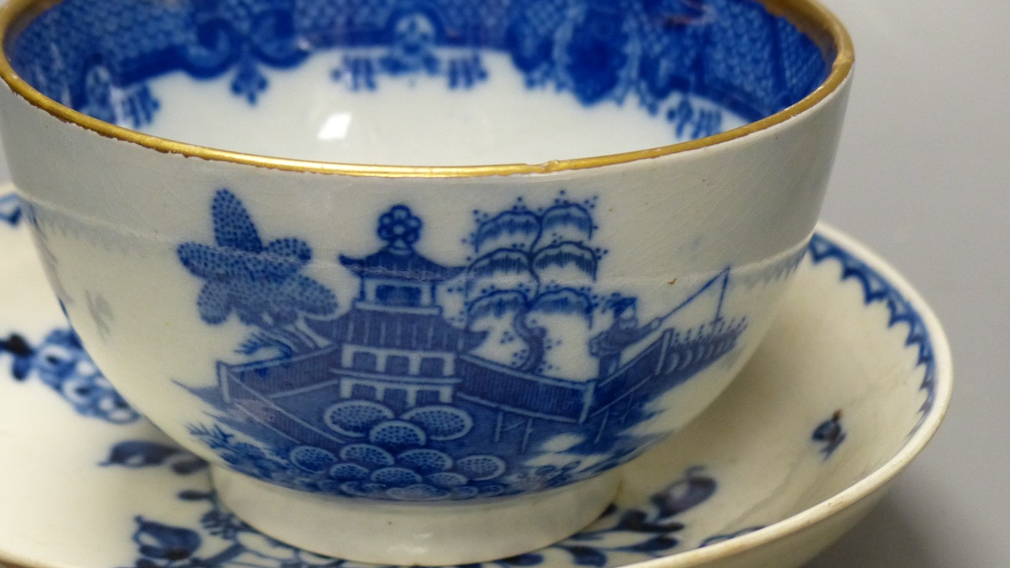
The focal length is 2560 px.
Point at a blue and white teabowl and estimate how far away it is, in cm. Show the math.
Location: (404, 264)
Edges: (35, 217), (814, 217)
Size in the image = 814 - 35 = 779 px
Actual size ≈ 7.9 cm
Depth = focal length * actual size / size in the image = 2560 * 7.9 / 779 = 26.0 cm
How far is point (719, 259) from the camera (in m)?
0.25
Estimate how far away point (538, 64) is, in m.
0.33
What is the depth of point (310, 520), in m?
0.28
